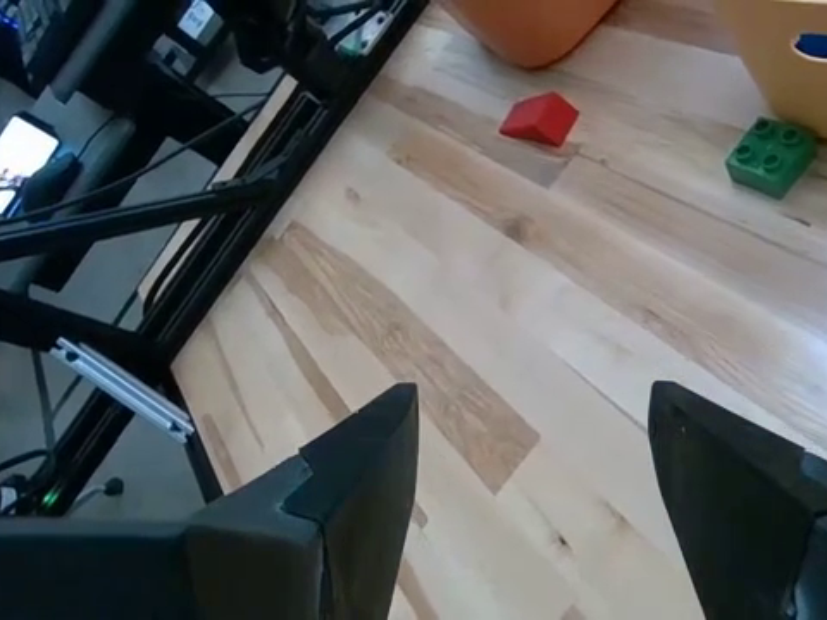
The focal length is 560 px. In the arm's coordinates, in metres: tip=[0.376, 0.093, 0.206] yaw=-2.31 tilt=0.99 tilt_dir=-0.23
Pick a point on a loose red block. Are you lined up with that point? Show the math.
Loose red block: pixel (538, 117)
Spot straight below the gripper: (764, 515)
Error right in the picture ≈ -0.089 m
Error up in the picture ≈ 0.280 m
Picture right, in the arm's axes = (cos(yaw), sin(yaw)) = (cos(-2.31), sin(-2.31)) = (-0.674, -0.739)
Picture up, in the arm's axes = (-sin(yaw), cos(yaw)) = (0.739, -0.674)
Move = error right * picture right + error up * picture up = -0.089 * (-0.674, -0.739) + 0.280 * (0.739, -0.674) = (0.267, -0.123) m
Goal = tip + move = (0.376, 0.093) + (0.267, -0.123) = (0.643, -0.030) m
Distance to move = sqrt(0.267^2 + (-0.123)^2) = 0.294 m
Lined up (within 0.02 m)? 0.294 >= 0.02, so no
